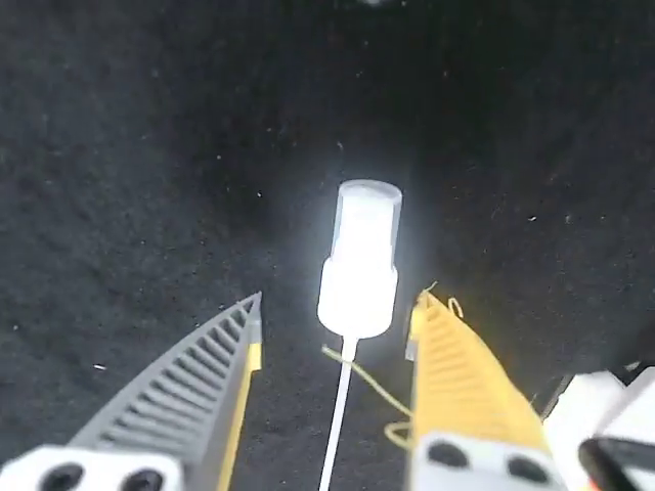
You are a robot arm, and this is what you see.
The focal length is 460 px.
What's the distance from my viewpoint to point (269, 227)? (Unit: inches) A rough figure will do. Approx. 5 inches.
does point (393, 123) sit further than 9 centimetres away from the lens Yes.
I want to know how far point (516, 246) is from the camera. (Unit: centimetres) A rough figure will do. Approx. 16 centimetres.
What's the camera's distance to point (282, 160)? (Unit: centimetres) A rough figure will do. Approx. 13 centimetres.
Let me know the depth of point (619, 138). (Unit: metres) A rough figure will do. Approx. 0.14 metres.
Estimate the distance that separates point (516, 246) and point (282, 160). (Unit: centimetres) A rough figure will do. Approx. 9 centimetres.
